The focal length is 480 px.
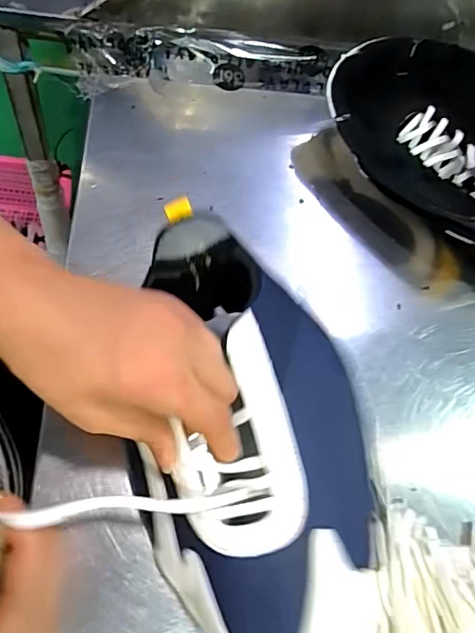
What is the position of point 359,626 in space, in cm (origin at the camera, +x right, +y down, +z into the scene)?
(6.3, 16.3, 28.7)

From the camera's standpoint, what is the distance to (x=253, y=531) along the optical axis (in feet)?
0.868

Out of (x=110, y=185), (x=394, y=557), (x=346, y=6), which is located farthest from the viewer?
(x=346, y=6)

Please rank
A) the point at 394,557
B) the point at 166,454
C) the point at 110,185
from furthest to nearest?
the point at 110,185, the point at 394,557, the point at 166,454

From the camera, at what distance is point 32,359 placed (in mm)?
213

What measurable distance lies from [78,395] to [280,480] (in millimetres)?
114

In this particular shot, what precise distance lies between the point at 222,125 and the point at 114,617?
405 millimetres

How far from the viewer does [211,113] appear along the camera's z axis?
46.1cm

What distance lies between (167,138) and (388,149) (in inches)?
8.07

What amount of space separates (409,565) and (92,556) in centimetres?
19.8

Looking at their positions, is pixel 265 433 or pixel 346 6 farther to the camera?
pixel 346 6

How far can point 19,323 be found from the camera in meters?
0.208

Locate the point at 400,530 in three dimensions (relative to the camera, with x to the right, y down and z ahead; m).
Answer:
(0.101, 0.133, 0.335)

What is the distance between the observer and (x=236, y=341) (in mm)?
267

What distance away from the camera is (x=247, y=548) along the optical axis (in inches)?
10.40

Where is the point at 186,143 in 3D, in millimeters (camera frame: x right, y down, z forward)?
(-49, -167, 439)

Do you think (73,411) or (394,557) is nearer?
(73,411)

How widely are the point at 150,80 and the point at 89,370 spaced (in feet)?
1.215

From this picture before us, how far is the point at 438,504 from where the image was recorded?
372 mm

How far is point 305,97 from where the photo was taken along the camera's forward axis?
0.493 m

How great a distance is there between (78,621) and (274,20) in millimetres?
635

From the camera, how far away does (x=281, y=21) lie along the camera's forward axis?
1.888 feet

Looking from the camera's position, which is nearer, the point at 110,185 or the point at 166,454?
the point at 166,454
